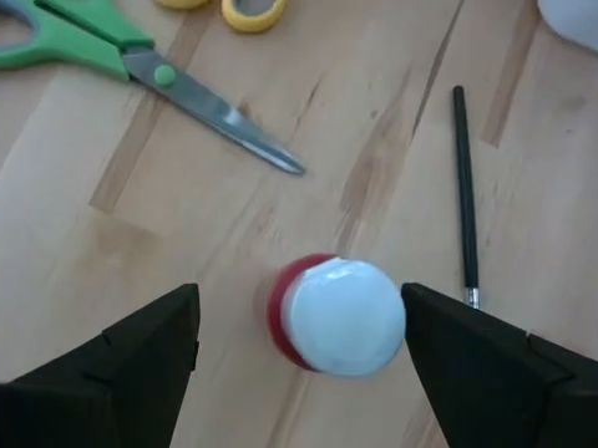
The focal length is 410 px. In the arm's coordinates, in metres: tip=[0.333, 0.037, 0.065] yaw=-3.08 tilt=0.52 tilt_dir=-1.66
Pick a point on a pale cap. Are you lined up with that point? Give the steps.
Pale cap: pixel (344, 316)
Where the gripper would land: (304, 298)
Error right in the picture ~ 0.007 m
Error up in the picture ~ -0.003 m
Picture right, in the arm's axes = (cos(yaw), sin(yaw)) = (cos(-3.08), sin(-3.08)) = (-0.998, -0.062)
Picture up, in the arm's axes = (-sin(yaw), cos(yaw)) = (0.062, -0.998)
Move = error right * picture right + error up * picture up = 0.007 * (-0.998, -0.062) + (-0.003) * (0.062, -0.998) = (-0.007, 0.003) m
Goal = tip + move = (0.333, 0.037) + (-0.007, 0.003) = (0.326, 0.040) m
Distance to move = sqrt((-0.007)**2 + 0.003**2) = 0.008 m
Lined up (within 0.02 m)? 0.008 < 0.02, so yes
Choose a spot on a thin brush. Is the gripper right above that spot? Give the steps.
Thin brush: pixel (465, 187)
Where the gripper would land: (304, 298)
Error right in the picture ~ 0.098 m
Error up in the picture ~ 0.056 m
Picture right, in the arm's axes = (cos(yaw), sin(yaw)) = (cos(-3.08), sin(-3.08)) = (-0.998, -0.062)
Picture up, in the arm's axes = (-sin(yaw), cos(yaw)) = (0.062, -0.998)
Move = error right * picture right + error up * picture up = 0.098 * (-0.998, -0.062) + 0.056 * (0.062, -0.998) = (-0.094, -0.062) m
Goal = tip + move = (0.333, 0.037) + (-0.094, -0.062) = (0.239, -0.025) m
Distance to move = sqrt((-0.094)**2 + (-0.062)**2) = 0.113 m
Lined up (within 0.02 m)? 0.113 >= 0.02, so no
